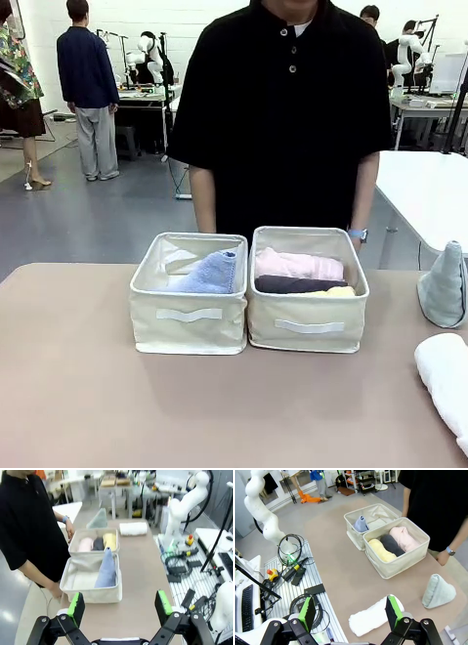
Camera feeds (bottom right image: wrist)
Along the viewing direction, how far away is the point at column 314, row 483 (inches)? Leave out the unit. 136.3
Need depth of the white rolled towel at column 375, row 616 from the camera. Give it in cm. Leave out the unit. 46.9
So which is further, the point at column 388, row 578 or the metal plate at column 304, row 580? metal plate at column 304, row 580
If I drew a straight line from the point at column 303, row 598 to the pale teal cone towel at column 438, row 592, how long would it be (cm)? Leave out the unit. 74.9
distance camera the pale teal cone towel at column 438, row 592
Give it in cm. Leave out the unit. 40.6
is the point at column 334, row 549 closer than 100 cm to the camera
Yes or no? Yes.
